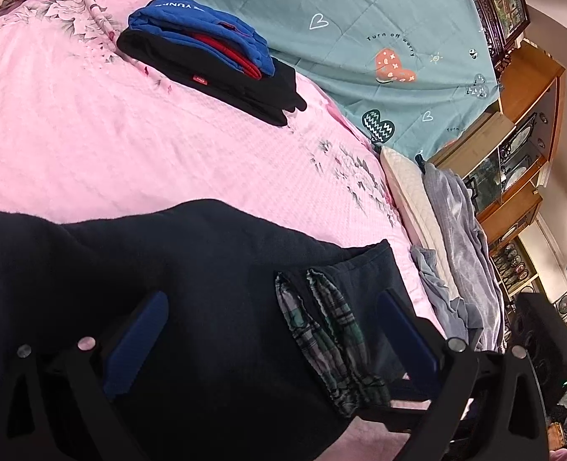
### From the spot at pixel (245,193), how far is the spot at pixel (271,24) (millimetres)? Just the number.
474

### Between the spot at pixel (420,257) and the spot at pixel (374,230), how far is it (millimetres)? Just the number.
194

### how far past the spot at pixel (321,204) is the spot at pixel (471,274), depth-wise
Report lengths in millimetres. Just the number.
228

### Check which of the spot at pixel (309,106) and the spot at pixel (374,230) is farther from the camera.
spot at pixel (309,106)

### Compute the depth of the spot at pixel (245,193) in camera coordinates. Report lengths in millimetres. Just the number.
245

### Now find how far the spot at pixel (321,204) is from the spot at pixel (471,274). Report lengths in millimetres. Just the number.
557

### Tell me the distance from the viewpoint to the spot at pixel (420,257). Report lengths in millimetres. Just the number.
546

